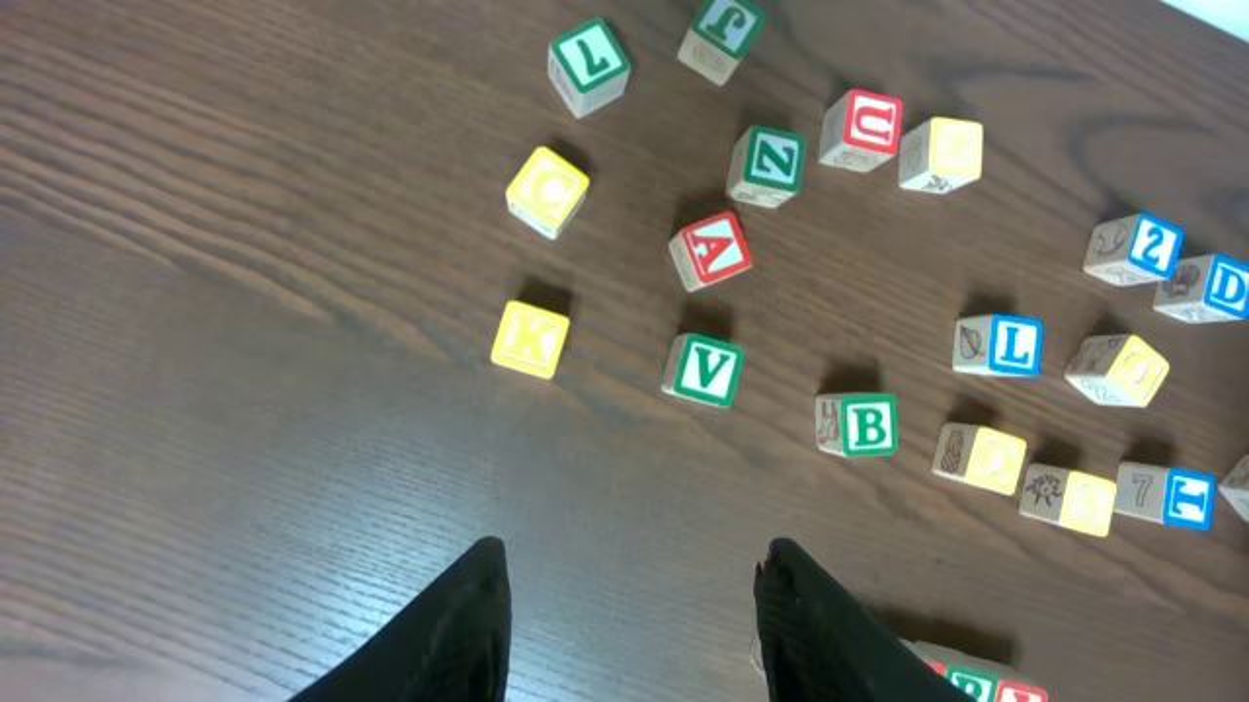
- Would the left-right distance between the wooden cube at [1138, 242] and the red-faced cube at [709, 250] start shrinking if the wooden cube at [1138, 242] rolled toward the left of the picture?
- yes
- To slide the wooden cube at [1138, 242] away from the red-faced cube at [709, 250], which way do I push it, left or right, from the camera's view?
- right
